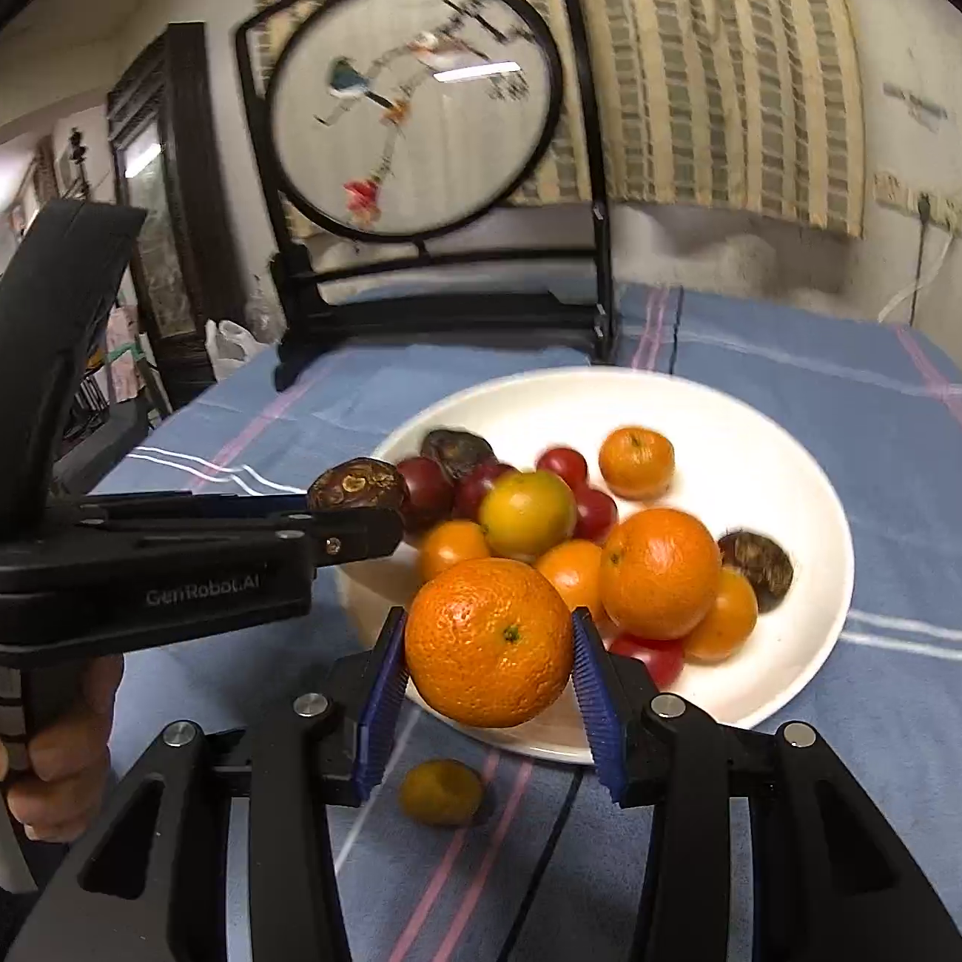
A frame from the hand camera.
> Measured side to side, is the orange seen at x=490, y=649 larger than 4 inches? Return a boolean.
false
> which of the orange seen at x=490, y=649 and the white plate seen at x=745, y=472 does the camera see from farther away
the white plate
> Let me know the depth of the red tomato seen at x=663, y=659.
5.8 inches
